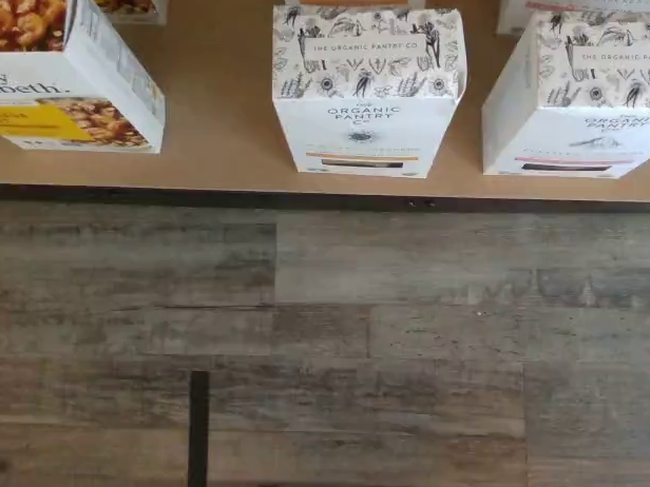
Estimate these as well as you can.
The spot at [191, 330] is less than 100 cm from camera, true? yes
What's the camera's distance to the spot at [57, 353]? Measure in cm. 64.7 cm
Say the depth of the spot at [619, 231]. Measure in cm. 63.8 cm
